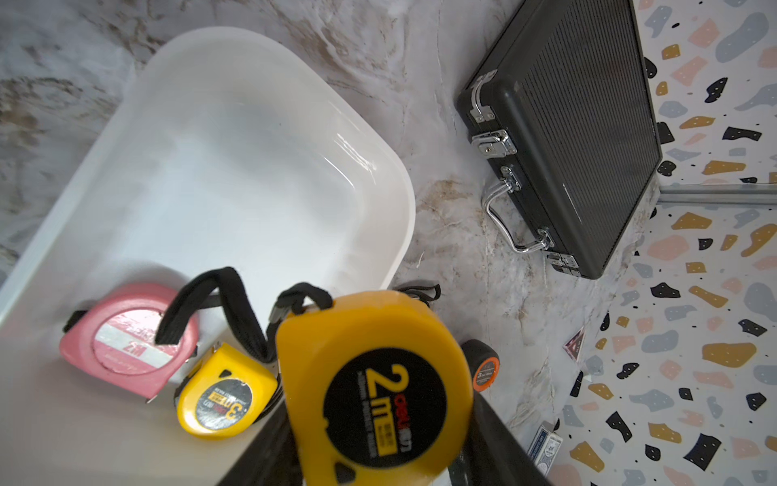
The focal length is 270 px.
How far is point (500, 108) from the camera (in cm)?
23.3
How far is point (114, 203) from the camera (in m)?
0.167
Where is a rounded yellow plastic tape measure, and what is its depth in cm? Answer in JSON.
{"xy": [376, 370], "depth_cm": 7.0}
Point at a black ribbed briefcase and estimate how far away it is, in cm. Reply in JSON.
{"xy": [554, 107], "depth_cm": 25.4}
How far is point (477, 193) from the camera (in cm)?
31.3
